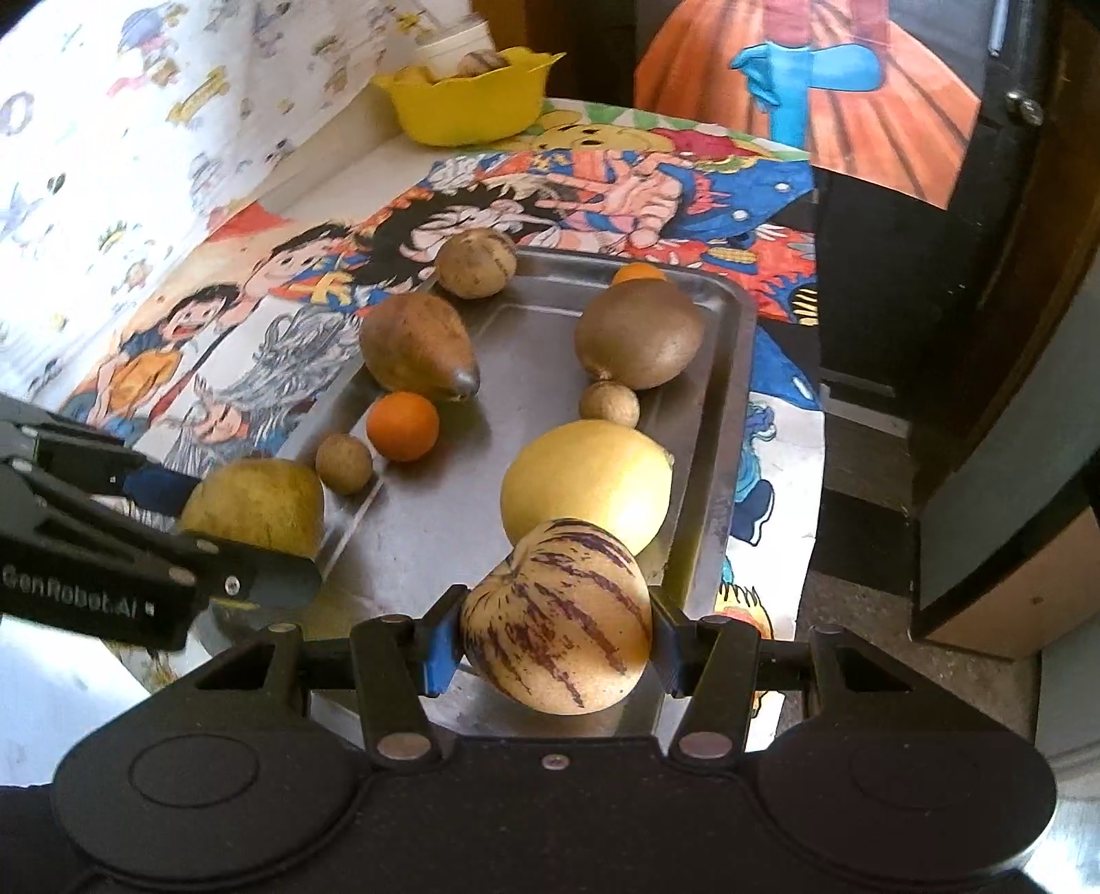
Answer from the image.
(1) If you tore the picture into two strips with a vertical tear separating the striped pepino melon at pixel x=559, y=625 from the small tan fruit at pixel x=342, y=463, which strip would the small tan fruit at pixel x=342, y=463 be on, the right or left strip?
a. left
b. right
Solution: a.
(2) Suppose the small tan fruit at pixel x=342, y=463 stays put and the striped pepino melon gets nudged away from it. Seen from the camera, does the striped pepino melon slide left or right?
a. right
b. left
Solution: a.
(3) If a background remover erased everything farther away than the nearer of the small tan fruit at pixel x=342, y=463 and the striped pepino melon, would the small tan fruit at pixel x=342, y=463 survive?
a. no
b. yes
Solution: a.
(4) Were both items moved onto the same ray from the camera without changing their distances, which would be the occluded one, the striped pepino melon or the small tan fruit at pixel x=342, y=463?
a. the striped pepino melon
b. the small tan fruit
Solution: b.
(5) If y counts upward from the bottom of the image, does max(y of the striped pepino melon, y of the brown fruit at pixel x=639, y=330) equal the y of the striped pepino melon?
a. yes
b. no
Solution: b.
